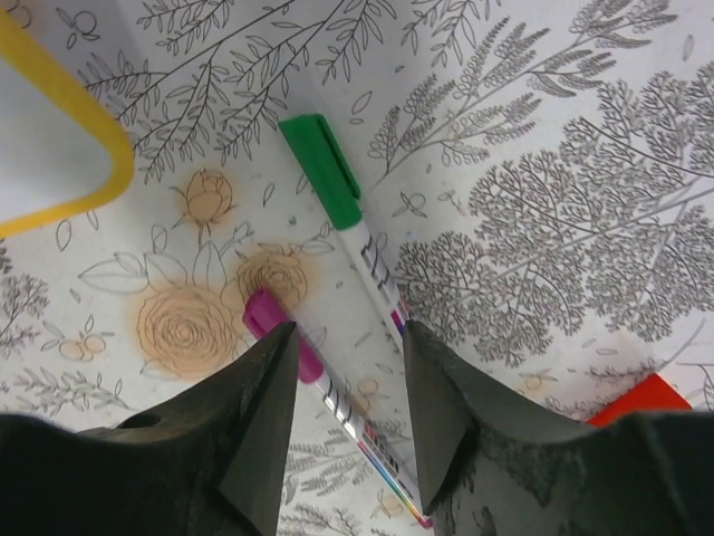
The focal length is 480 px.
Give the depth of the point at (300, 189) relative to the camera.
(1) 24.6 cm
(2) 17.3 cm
2
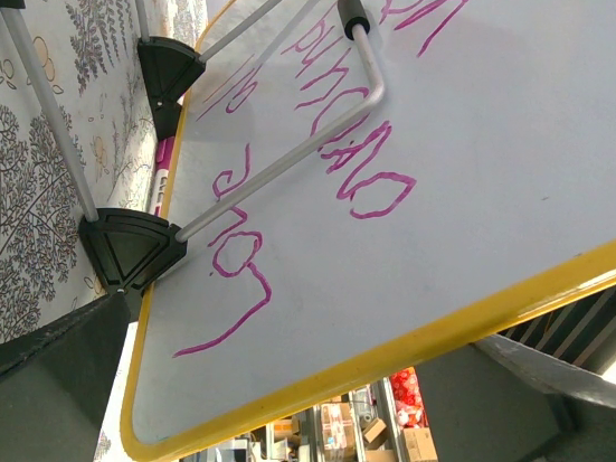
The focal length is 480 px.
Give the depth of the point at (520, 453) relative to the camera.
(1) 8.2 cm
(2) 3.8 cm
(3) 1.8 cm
1
